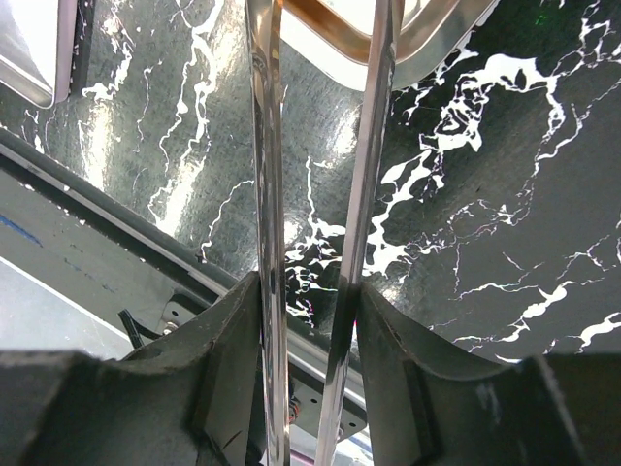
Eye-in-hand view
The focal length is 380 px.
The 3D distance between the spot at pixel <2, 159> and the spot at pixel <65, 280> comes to 0.119 m.
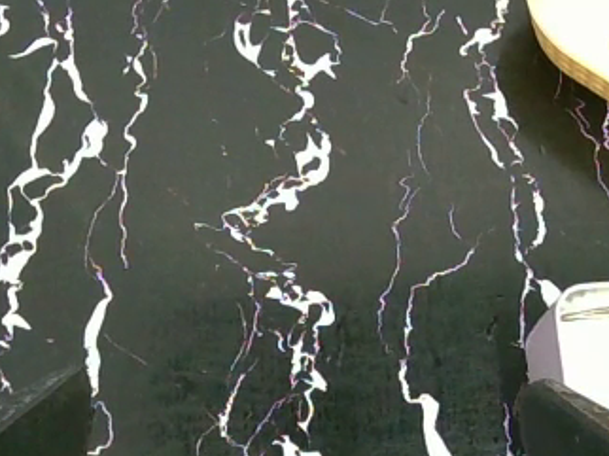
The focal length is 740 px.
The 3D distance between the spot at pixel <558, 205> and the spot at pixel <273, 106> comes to 0.140 m.
